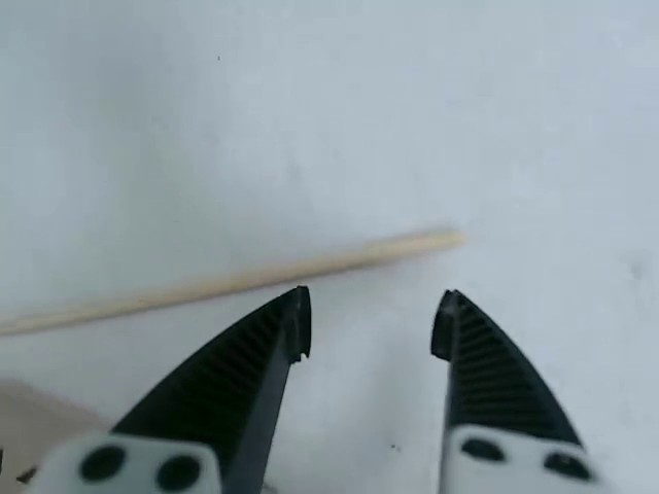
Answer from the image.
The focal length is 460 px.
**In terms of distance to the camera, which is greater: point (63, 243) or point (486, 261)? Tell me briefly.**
Ranking point (63, 243) and point (486, 261) by depth, the farther comes out as point (63, 243).

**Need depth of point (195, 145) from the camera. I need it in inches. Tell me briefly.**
Point (195, 145) is at a depth of 7 in.

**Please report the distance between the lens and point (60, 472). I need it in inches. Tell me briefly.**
From where the picture was taken, point (60, 472) is about 3 in away.

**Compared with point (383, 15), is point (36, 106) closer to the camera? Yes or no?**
No

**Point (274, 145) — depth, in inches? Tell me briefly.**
The z-distance from the camera to point (274, 145) is 7 in.

